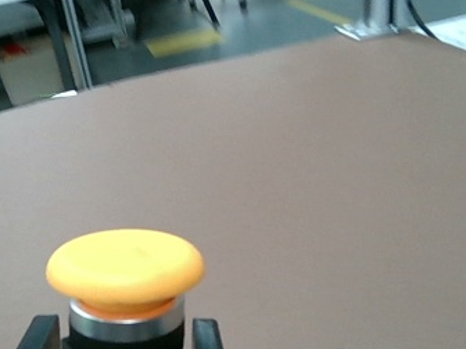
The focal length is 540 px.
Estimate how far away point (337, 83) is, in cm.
52.2
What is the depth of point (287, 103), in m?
0.503
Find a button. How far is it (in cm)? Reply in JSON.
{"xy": [126, 267], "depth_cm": 12.3}
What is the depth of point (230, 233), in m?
0.348
